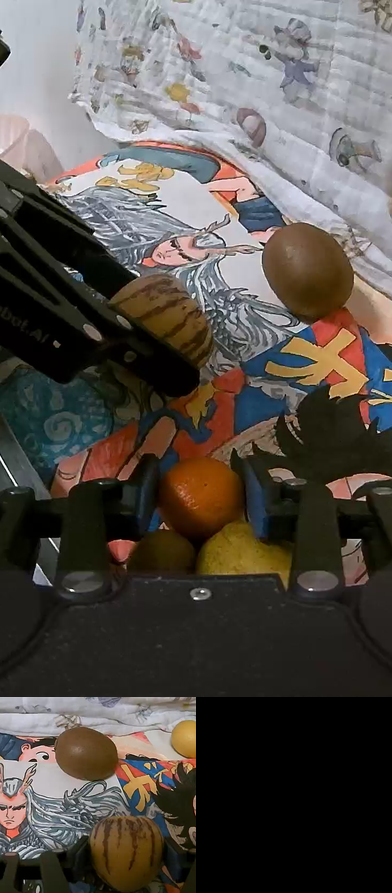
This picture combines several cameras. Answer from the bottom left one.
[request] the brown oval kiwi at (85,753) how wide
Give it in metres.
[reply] Something like 0.066 m.
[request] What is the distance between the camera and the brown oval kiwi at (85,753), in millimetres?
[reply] Roughly 197 mm from the viewpoint.
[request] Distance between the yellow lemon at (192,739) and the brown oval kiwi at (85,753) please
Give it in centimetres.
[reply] It's about 16.2 cm.
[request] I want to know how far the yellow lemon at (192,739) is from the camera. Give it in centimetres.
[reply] Roughly 28.8 cm from the viewpoint.
